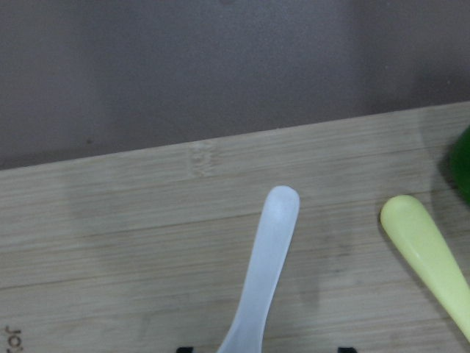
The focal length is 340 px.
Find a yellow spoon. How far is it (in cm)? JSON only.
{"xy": [426, 250], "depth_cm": 16.6}
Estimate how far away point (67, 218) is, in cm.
18.2
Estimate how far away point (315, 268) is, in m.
0.177
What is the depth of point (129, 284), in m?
0.182
